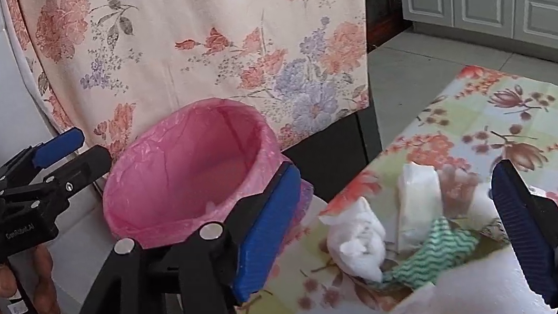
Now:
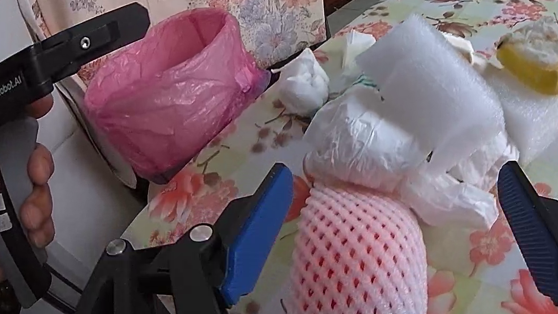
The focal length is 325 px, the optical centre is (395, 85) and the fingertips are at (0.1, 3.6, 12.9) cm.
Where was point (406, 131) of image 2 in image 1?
out of view
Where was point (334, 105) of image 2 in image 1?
out of view
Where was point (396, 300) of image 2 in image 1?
out of view
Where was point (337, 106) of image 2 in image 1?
out of view
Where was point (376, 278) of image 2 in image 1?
out of view
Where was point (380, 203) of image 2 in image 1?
out of view
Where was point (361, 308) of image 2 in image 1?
out of view
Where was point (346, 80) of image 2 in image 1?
[406, 241]
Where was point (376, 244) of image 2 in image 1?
out of view
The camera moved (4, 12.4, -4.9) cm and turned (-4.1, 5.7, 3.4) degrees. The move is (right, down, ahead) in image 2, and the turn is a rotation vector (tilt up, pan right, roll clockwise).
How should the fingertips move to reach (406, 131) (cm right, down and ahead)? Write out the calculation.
Match in image 1: out of view, so can't triangulate
Depth ~ 20.1 cm
Right of the camera = (x - centre x) * depth / focal length = (406 - 395) * 20.1 / 325 = 0.7 cm
Down from the camera = (y - centre y) * depth / focal length = (131 - 85) * 20.1 / 325 = 2.8 cm
From the fingertips = (right, down, depth) - fingertips = (0.7, 2.8, 20.1) - (0.1, 3.6, 12.9) = (0.6, -0.8, 7.2) cm
Between the fingers? no
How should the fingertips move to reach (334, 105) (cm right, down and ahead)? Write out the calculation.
Match in image 1: out of view, so can't triangulate
Depth ~ 22.2 cm
Right of the camera = (x - centre x) * depth / focal length = (334 - 395) * 22.2 / 325 = -4.2 cm
Down from the camera = (y - centre y) * depth / focal length = (105 - 85) * 22.2 / 325 = 1.4 cm
From the fingertips = (right, down, depth) - fingertips = (-4.2, 1.4, 22.2) - (0.1, 3.6, 12.9) = (-4.3, -2.2, 9.3) cm
Between the fingers? no
